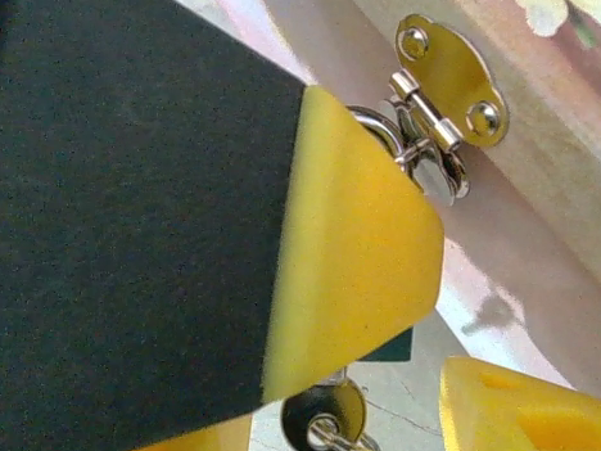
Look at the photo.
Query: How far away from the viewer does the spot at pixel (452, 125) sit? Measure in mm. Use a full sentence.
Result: The camera sees the spot at pixel (452, 125) at a depth of 85 millimetres.
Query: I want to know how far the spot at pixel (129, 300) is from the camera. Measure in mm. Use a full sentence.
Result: Along the camera's viewing axis, the spot at pixel (129, 300) is 50 millimetres out.
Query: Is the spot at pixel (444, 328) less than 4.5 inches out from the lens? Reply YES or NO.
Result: NO
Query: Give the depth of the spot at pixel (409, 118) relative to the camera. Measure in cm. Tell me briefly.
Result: The depth of the spot at pixel (409, 118) is 9.1 centimetres.
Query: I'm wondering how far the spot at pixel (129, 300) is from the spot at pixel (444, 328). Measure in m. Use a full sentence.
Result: The vector from the spot at pixel (444, 328) to the spot at pixel (129, 300) has a length of 0.152 metres.
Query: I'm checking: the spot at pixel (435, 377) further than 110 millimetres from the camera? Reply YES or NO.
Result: YES
